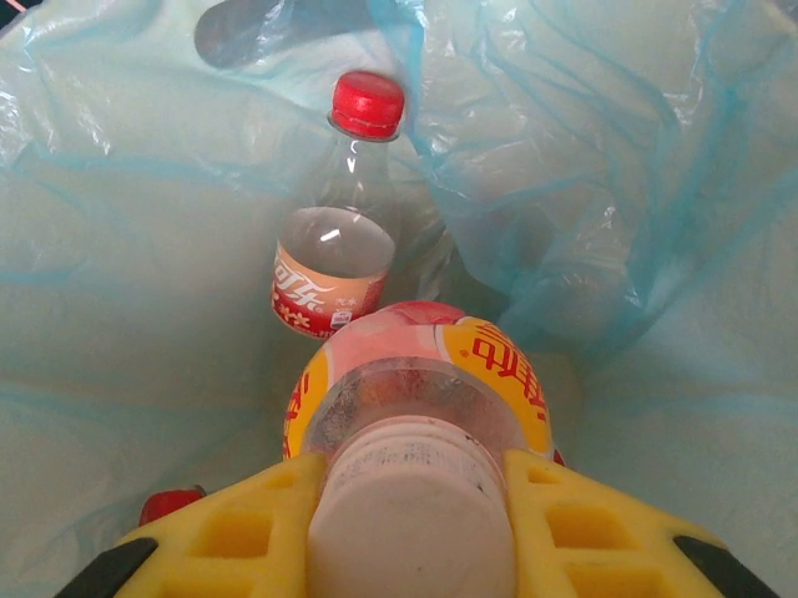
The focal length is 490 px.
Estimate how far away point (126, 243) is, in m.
0.198
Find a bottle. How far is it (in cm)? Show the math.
Pixel: (337, 248)
Opposite edges: (306, 334), (393, 81)
Size in pixels = sqrt((393 - 306)**2 + (334 - 81)**2) = 268 px
Real size ~ 13.0 cm
Depth = focal length * real size / size in pixels = 490 * 13.0 / 268 = 23.8 cm
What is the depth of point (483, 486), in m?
0.067
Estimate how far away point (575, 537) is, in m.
0.063
